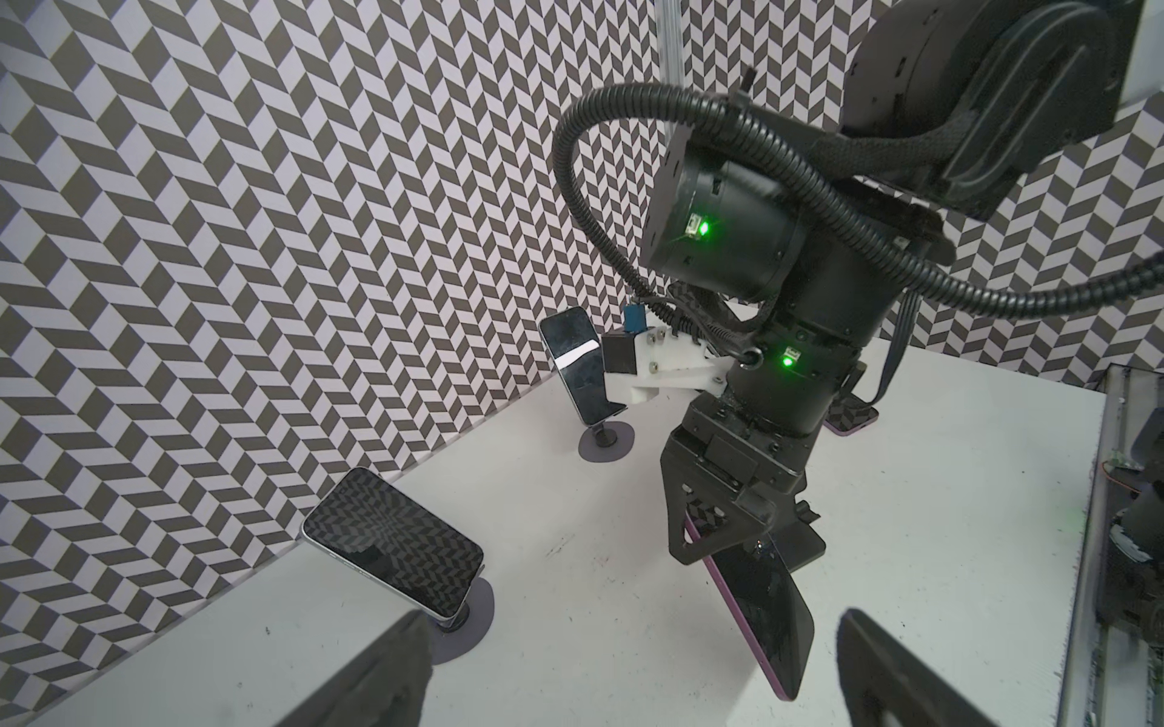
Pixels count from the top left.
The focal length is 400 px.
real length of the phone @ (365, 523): 15 cm
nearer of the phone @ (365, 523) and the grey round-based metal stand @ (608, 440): the phone
